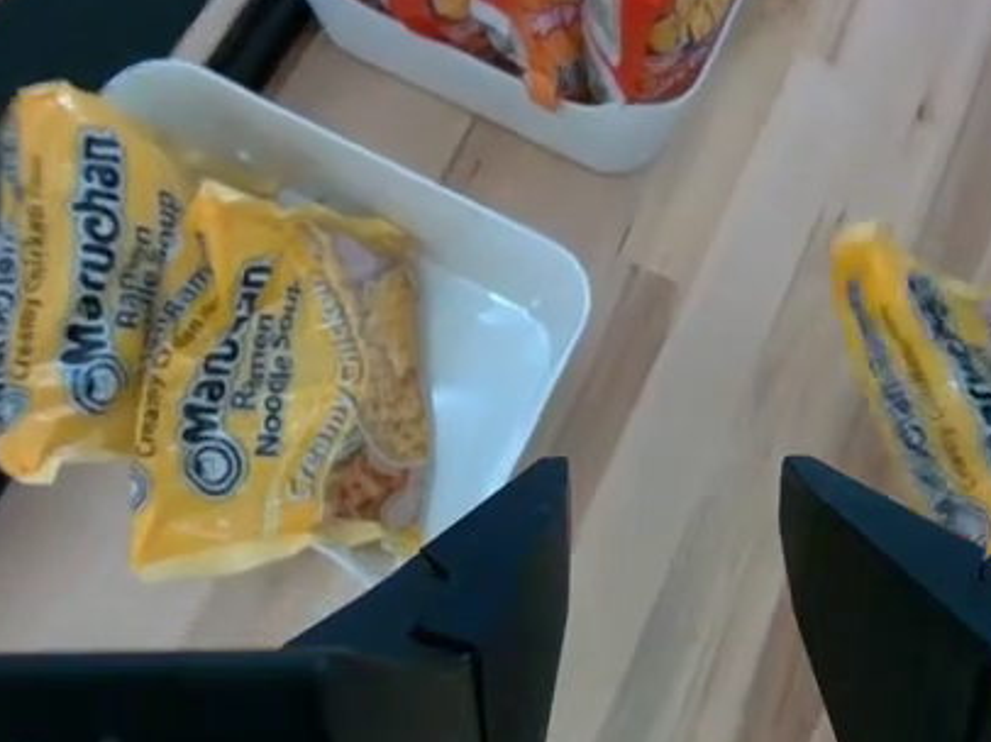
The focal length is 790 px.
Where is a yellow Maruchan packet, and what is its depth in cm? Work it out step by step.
Pixel: (93, 194)
Opposite edges: (76, 459), (96, 99)
Span in the image = sqrt((96 - 76)^2 + (459 - 99)^2) = 361 px
Physical span ≈ 12.0 cm
Distance = focal length * physical span / span in the image = 790 * 12.0 / 361 = 26.3 cm
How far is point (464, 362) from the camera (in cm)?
36.2
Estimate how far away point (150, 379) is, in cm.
25.8
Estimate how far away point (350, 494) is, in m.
0.287
